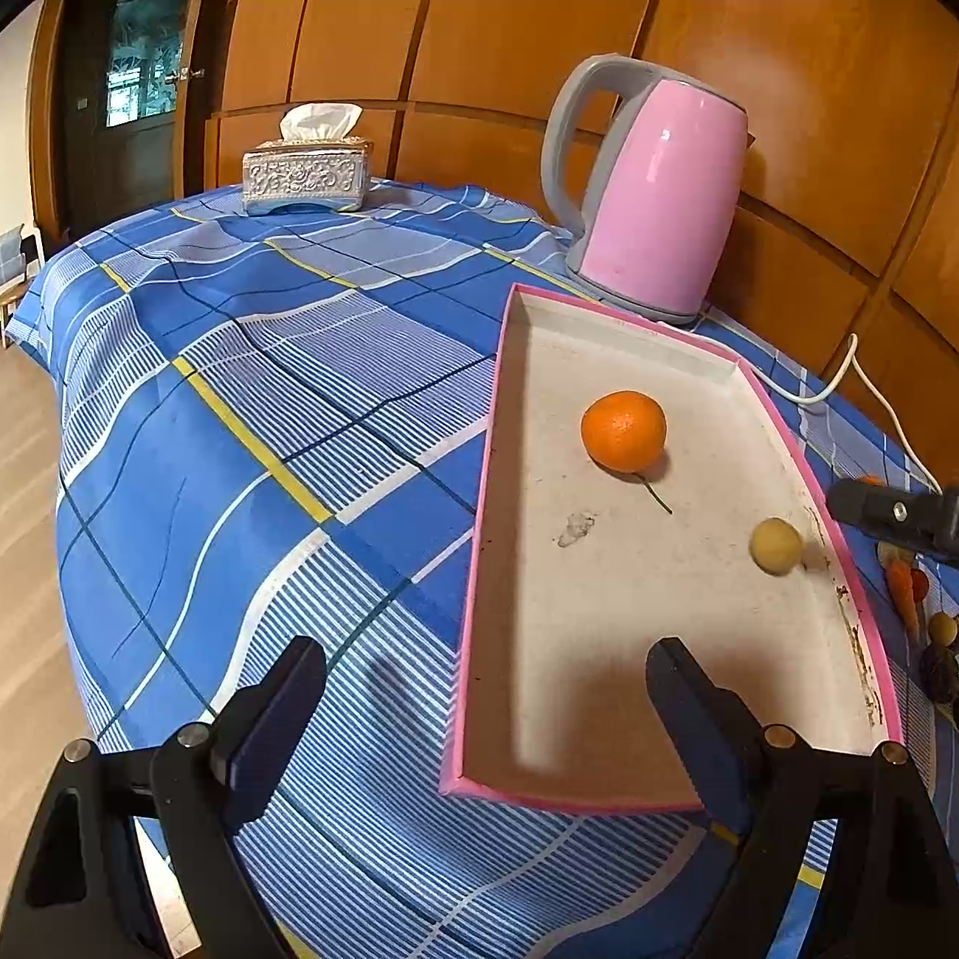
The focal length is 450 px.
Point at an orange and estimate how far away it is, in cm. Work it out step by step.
Location: (621, 428)
Opposite edges: (623, 391), (623, 472)
Size in pixels = 472 - 391 = 81 px
Actual size ~ 3.7 cm
Depth = focal length * actual size / size in pixels = 450 * 3.7 / 81 = 20.6 cm
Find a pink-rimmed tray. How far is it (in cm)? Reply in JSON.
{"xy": [584, 571], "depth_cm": 17.0}
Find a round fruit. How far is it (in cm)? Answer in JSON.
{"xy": [777, 547], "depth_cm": 17.5}
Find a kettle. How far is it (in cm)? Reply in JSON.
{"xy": [650, 228], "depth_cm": 30.7}
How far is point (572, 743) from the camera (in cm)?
12.6
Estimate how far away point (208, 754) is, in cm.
6.2
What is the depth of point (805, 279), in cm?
38.1
